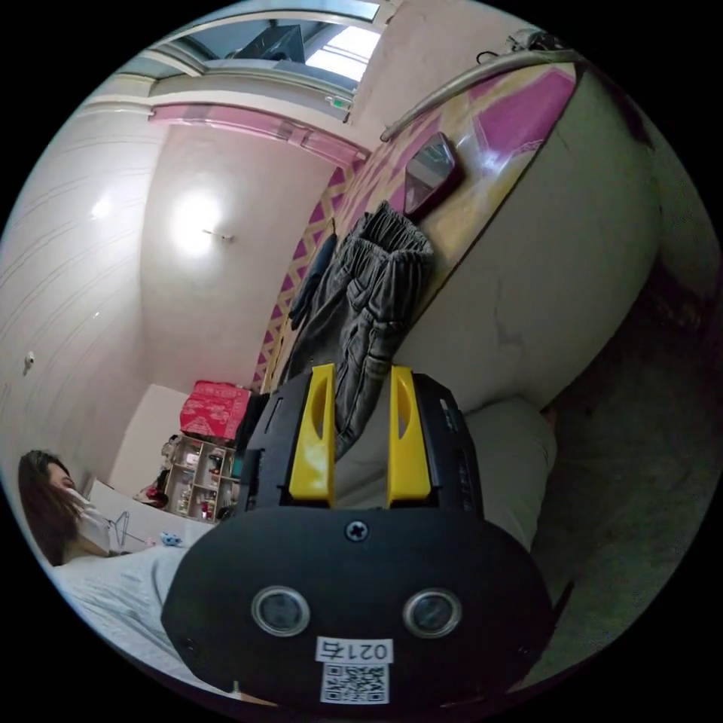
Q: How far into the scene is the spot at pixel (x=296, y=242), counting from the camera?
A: About 2.10 m.
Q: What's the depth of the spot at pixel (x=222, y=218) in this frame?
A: About 1.67 m.
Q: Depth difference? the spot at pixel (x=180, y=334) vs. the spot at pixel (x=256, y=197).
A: About 0.94 m.
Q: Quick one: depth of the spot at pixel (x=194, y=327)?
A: About 2.55 m.
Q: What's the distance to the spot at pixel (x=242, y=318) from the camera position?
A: About 2.66 m.
